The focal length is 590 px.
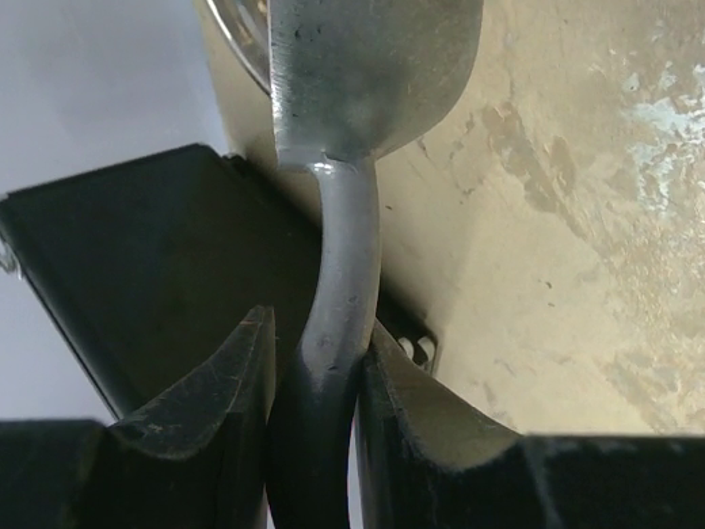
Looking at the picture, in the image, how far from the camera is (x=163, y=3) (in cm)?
47.6

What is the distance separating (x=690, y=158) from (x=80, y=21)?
0.430 meters

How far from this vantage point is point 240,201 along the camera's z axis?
0.520 m

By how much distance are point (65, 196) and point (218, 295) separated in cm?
15.8

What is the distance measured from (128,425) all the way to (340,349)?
0.152 feet

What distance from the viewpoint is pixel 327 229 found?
0.390 ft

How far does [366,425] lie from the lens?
0.110 m

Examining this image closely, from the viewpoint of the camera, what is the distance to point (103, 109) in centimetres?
52.0

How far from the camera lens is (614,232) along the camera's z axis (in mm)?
258

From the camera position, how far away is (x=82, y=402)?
893mm

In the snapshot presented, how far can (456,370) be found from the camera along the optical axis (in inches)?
19.93

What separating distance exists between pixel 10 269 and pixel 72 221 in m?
0.057

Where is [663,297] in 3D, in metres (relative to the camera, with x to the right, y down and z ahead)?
(0.133, 0.014, 0.260)

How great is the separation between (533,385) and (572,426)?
0.115ft

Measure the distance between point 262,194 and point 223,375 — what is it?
458mm

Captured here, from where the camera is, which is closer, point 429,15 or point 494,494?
point 494,494

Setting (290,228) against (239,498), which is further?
(290,228)

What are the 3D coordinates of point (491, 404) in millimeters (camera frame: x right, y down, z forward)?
(112, 114, 488)

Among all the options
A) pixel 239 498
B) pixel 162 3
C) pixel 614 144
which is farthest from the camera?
pixel 162 3

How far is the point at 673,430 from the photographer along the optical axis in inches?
12.40

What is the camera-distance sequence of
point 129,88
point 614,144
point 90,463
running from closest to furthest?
point 90,463, point 614,144, point 129,88

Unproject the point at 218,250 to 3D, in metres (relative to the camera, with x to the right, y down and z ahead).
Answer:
(-0.108, -0.012, 0.470)

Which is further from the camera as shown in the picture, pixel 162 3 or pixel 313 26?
pixel 162 3
